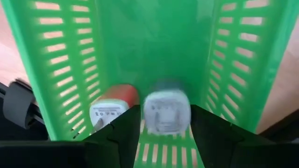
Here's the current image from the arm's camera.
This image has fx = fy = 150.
Are your fingers closer to the green slatted plastic tray at pixel (154, 42) or the small white-faced roll at pixel (166, 112)?
Answer: The small white-faced roll
